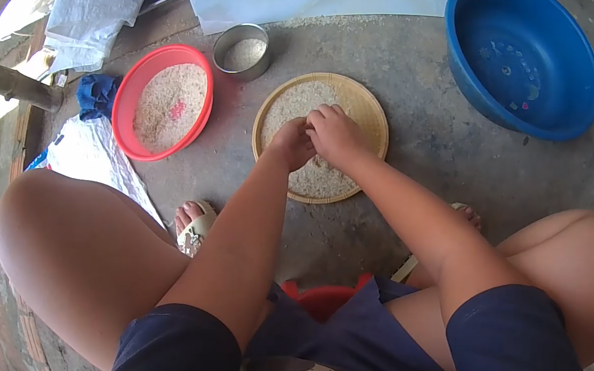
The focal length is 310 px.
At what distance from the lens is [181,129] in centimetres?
64.8

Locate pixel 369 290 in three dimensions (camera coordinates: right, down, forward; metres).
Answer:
(0.102, 0.152, 0.416)

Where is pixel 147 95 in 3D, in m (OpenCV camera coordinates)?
(-0.365, -0.220, 0.659)

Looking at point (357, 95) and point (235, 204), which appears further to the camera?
point (357, 95)

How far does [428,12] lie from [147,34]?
721 millimetres

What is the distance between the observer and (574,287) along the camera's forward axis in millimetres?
168

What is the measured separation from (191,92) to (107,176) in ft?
0.93

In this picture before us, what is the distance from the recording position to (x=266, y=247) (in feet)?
1.07

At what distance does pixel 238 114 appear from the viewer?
25.86 inches

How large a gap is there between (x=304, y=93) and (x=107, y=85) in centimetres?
53.1

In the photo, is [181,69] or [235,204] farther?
[181,69]

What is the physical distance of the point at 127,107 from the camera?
65.2 cm

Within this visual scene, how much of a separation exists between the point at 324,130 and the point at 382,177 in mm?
135

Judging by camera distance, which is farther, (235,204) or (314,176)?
(314,176)

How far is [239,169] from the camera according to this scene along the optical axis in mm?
644

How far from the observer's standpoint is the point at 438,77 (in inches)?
23.58

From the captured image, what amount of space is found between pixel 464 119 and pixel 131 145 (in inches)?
29.15

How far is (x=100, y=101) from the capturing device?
0.67m

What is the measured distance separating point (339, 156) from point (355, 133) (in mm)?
48

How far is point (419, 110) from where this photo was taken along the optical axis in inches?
23.61

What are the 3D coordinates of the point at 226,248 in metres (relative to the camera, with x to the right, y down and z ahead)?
(-0.072, 0.061, 0.298)
